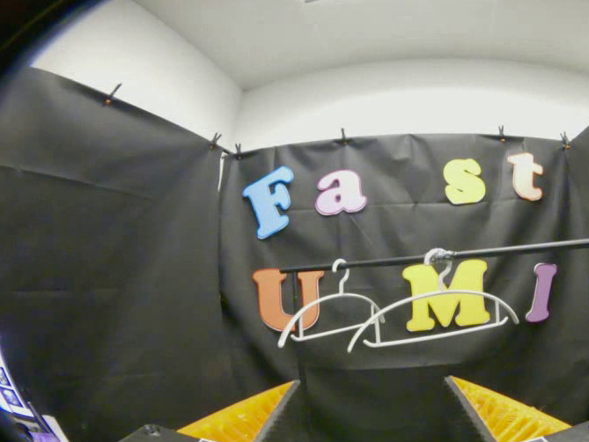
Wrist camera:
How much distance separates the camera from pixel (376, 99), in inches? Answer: Somewhere near 63.1 in.
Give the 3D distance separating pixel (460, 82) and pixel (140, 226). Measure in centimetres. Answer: Estimated: 191.3 cm.
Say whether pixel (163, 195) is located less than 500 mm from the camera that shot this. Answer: No.
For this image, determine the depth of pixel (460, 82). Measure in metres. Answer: Its depth is about 1.373 m.
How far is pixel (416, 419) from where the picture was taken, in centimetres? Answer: It's about 68.3 cm away.
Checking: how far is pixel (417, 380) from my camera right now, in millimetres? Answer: About 725 mm from the camera.
